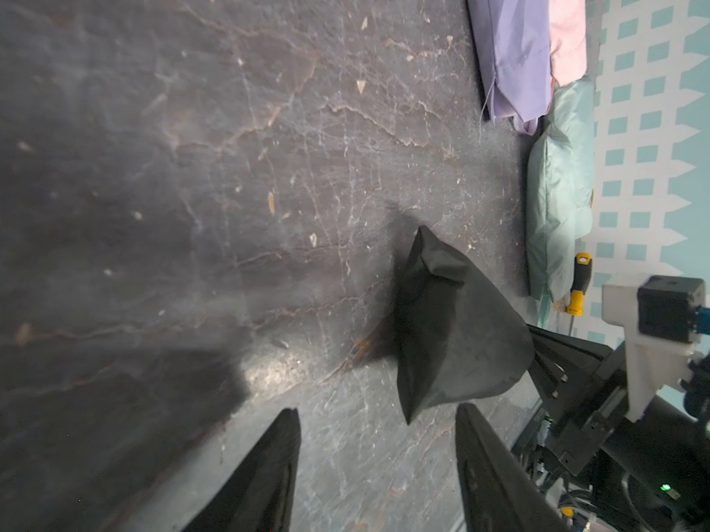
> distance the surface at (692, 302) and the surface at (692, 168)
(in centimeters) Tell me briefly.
The straight-line distance between the surface at (692, 302) and the surface at (692, 168) is 56.5 cm.
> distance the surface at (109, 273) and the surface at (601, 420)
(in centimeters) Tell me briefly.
The straight-line distance between the surface at (109, 273) and the surface at (601, 420) is 29.2 cm.
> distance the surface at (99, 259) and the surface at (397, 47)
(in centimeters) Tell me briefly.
The straight-line distance between the surface at (99, 259) and the surface at (397, 47) is 14.5 cm.
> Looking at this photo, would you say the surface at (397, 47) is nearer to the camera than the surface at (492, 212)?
yes
